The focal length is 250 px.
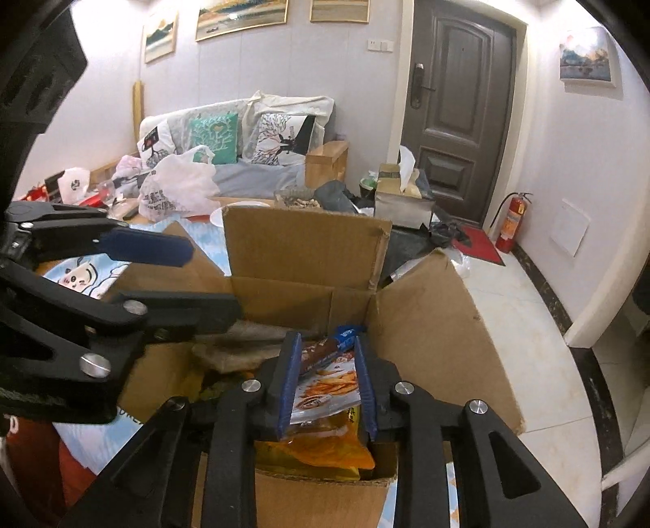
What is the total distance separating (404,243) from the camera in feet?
1.205

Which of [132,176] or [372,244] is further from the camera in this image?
[132,176]

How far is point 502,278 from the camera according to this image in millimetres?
1343

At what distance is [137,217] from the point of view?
58.9 centimetres

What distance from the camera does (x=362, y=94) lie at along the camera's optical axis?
4.406 ft

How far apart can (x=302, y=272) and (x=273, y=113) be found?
1.621 m

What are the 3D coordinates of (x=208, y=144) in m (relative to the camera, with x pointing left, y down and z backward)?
(0.808, -0.928, -1.435)

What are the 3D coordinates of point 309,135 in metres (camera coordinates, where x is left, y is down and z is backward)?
(0.095, -0.900, -1.413)

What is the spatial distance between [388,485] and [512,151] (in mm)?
2181

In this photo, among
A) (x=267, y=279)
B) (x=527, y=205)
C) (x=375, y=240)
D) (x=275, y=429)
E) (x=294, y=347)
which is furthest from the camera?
(x=527, y=205)

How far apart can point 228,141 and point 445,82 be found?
1674mm

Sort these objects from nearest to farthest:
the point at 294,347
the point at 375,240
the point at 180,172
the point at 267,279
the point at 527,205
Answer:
the point at 294,347 < the point at 375,240 < the point at 267,279 < the point at 180,172 < the point at 527,205

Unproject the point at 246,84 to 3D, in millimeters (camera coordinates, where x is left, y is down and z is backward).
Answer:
(569, -1414, -1369)

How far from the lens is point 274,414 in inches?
2.63

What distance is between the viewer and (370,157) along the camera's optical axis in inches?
63.52

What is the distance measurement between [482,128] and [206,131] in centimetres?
210.1

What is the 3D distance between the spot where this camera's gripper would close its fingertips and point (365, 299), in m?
0.100

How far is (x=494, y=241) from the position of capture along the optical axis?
1.713 metres

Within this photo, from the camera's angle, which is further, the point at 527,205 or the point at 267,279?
the point at 527,205

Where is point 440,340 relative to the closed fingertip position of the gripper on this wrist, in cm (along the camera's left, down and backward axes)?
(-7.0, 0.2, -0.9)

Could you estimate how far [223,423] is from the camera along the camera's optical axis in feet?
0.184

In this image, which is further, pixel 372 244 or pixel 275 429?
pixel 372 244

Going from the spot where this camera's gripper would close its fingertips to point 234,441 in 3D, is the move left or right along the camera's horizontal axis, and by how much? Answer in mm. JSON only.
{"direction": "left", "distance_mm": 24}

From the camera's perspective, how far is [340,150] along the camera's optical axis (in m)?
1.196

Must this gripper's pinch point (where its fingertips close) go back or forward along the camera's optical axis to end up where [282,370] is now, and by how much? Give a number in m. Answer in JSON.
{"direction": "back", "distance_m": 0.044}

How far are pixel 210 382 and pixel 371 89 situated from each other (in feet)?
5.938

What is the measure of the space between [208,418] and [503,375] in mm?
128
